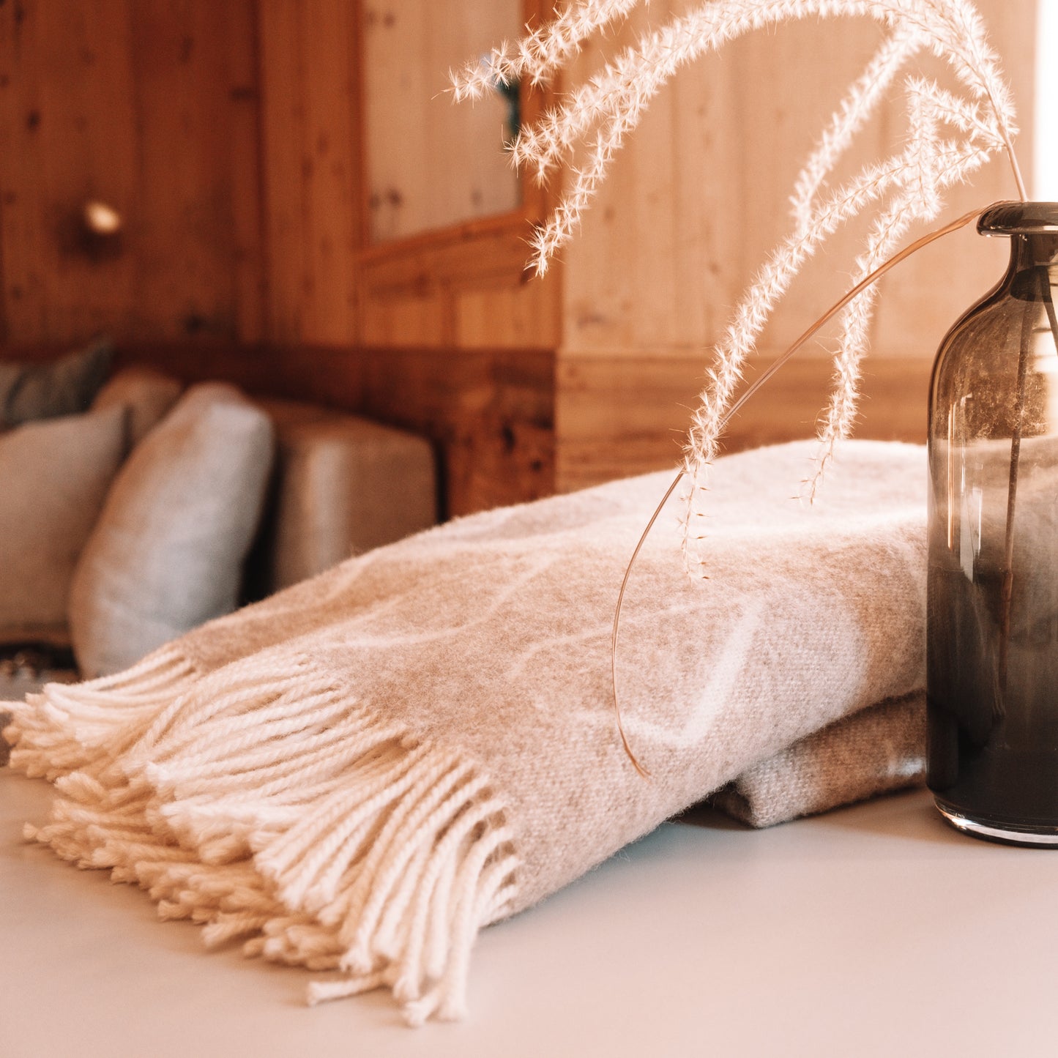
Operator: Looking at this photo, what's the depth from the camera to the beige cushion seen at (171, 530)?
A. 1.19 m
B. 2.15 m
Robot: B. 2.15 m
